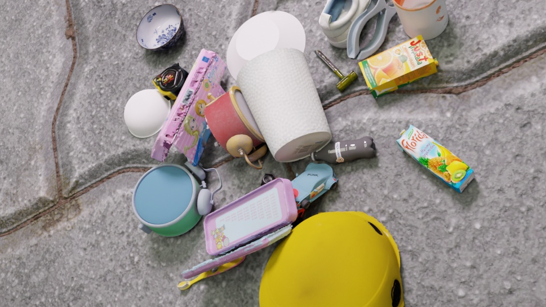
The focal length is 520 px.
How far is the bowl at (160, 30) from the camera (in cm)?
113.6
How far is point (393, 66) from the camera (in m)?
0.869
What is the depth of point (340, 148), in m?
0.853
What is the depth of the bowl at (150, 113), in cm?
107.6
